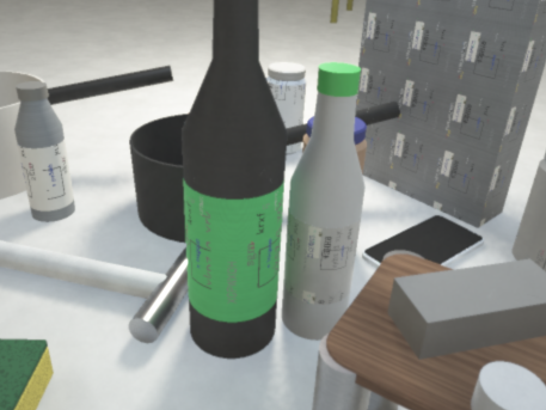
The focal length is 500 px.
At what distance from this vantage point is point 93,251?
21.13 inches

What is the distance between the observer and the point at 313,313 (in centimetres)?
42.4

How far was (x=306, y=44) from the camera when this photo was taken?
1.509 meters

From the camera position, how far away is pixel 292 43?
4.971 feet

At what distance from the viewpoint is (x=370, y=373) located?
0.790ft

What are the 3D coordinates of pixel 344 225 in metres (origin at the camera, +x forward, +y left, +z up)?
(0.384, -0.055, -0.015)

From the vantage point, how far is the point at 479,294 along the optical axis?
257 mm

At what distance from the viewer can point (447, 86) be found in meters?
0.582

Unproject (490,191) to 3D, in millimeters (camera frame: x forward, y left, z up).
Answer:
(591, -259, 16)

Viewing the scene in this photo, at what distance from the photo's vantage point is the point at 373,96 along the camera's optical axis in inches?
26.29

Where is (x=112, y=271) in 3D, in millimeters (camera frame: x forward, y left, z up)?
(469, 149, -62)

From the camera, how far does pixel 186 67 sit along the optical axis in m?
1.213
